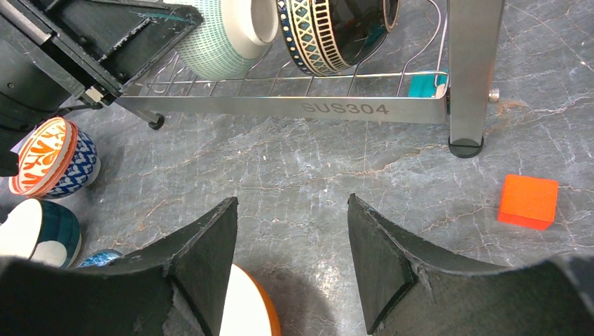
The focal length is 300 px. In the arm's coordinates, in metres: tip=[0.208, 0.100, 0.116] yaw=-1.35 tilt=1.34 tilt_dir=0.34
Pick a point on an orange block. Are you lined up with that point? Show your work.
Orange block: at (529, 202)
Where the gripper would land, going straight down: (357, 242)
Gap right in the picture ≈ 0.112 m
Gap up in the picture ≈ 0.009 m
Picture right, in the arm's axes = (cos(yaw), sin(yaw)) = (cos(-1.35), sin(-1.35)) = (0.219, -0.976)
Picture up, in the arm's axes = (-sin(yaw), cos(yaw)) = (0.976, 0.219)
Move = gap right × picture right + gap up × picture up = 0.112 × (0.219, -0.976) + 0.009 × (0.976, 0.219) = (0.033, -0.107) m
Target = tip + move = (0.208, 0.100) + (0.033, -0.107) = (0.241, -0.007) m
Distance to move = √(0.033² + (-0.107)²) = 0.112 m
Lined up (within 0.02 m)? 0.112 ≥ 0.02, so no
